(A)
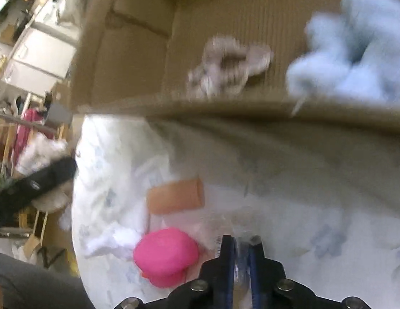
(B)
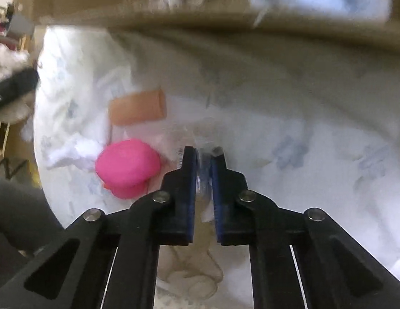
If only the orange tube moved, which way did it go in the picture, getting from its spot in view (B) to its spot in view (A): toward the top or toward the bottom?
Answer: toward the bottom
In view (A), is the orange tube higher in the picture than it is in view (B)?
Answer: no
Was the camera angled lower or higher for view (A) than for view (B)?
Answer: higher
